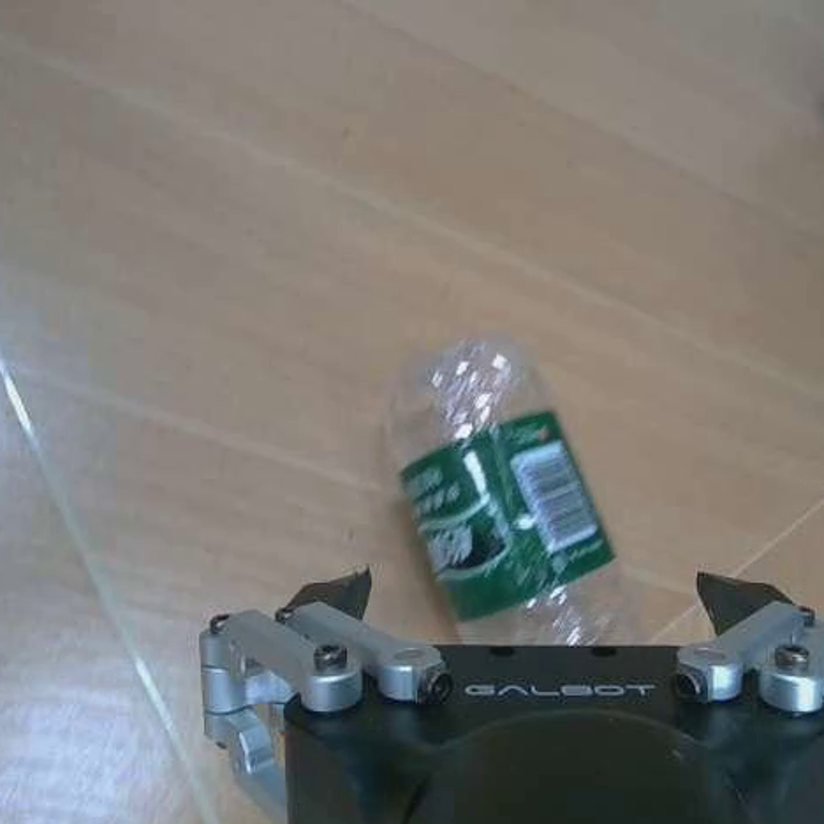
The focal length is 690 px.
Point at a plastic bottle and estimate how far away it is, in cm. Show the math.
Position in the image: (504, 511)
Endpoints: (423, 537), (582, 478)
Size in pixels = √((582 − 423)² + (537 − 478)²) = 170 px
Actual size ≈ 5.3 cm
Distance = focal length × actual size / size in pixels = 690 × 5.3 / 170 = 21.5 cm
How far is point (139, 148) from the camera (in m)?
0.275
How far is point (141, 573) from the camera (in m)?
0.213
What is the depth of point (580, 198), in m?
0.366
